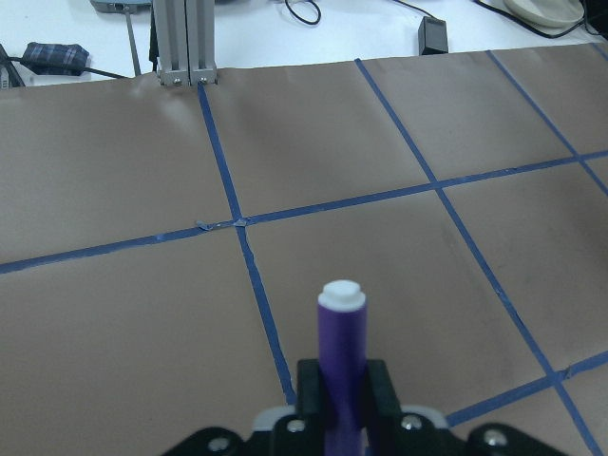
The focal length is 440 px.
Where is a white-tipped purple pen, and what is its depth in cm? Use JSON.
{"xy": [343, 309], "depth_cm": 13.1}
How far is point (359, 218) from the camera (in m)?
0.48
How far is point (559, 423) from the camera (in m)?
0.39
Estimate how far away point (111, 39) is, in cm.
66.9
